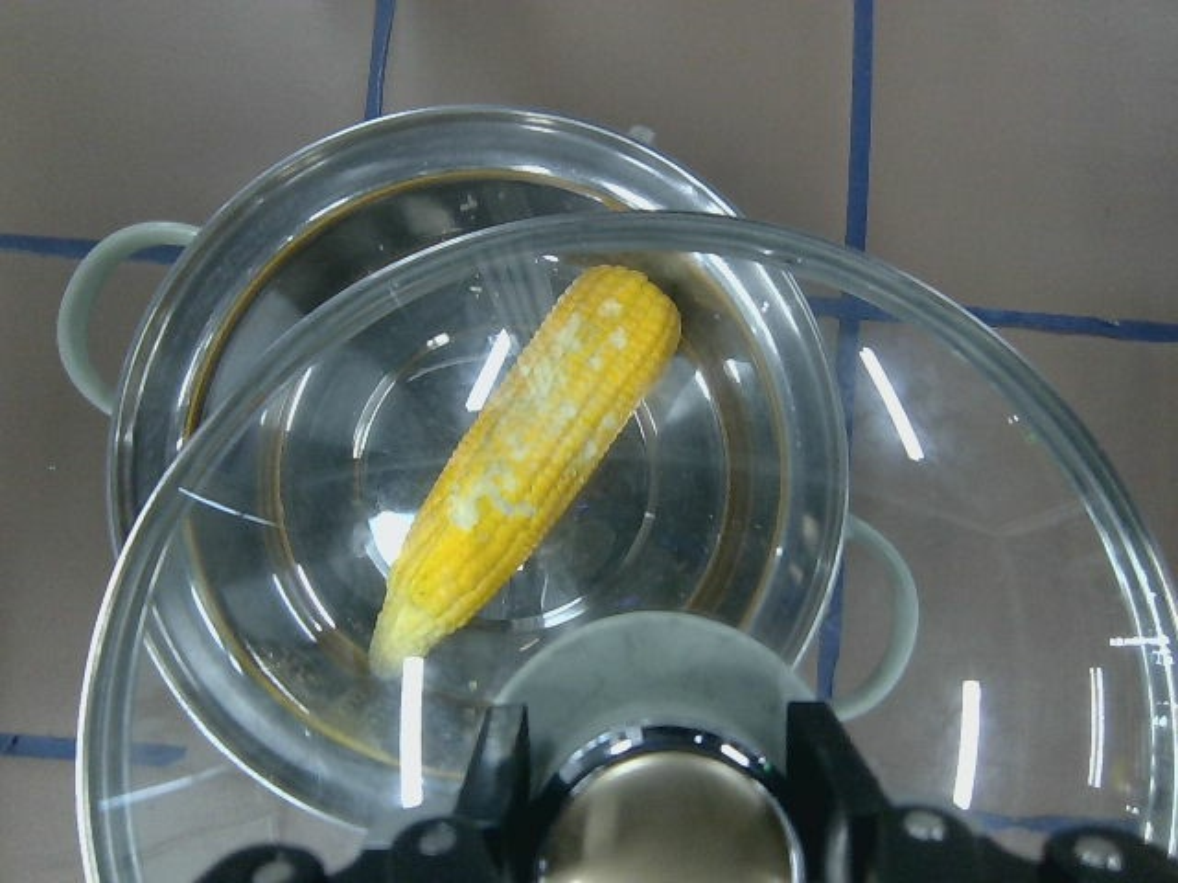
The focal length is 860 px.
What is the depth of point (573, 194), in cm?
30.9
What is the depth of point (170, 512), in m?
0.198
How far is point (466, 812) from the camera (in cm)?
11.9
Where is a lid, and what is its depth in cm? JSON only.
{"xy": [994, 609], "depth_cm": 41.4}
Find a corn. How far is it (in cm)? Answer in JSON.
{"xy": [527, 462], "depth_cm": 31.7}
